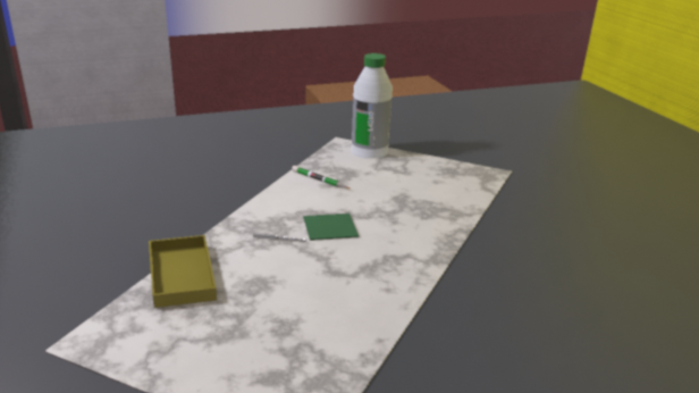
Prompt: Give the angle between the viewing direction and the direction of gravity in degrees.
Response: 64°

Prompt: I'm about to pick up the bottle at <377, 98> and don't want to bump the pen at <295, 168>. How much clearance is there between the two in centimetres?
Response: 10 cm

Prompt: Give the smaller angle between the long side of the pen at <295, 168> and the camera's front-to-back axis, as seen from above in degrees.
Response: 54°

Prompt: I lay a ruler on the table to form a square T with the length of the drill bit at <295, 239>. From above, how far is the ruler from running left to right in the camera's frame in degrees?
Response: 83°

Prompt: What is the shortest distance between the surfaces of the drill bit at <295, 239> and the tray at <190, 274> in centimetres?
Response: 6 cm

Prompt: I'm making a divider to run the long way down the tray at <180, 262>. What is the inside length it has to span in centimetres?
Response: 11 cm

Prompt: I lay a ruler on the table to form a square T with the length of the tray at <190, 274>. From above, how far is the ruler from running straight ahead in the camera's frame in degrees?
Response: 74°

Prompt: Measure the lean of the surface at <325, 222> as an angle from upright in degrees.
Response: 90°

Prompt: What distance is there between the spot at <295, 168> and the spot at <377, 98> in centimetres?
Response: 16 cm

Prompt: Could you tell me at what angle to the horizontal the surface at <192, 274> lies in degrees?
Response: 0°

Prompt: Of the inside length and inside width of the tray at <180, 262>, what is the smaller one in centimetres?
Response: 6 cm

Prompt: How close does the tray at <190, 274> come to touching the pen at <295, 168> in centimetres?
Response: 23 cm

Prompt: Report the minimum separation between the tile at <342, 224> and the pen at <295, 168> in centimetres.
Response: 7 cm

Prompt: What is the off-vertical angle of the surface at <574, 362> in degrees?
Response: 90°

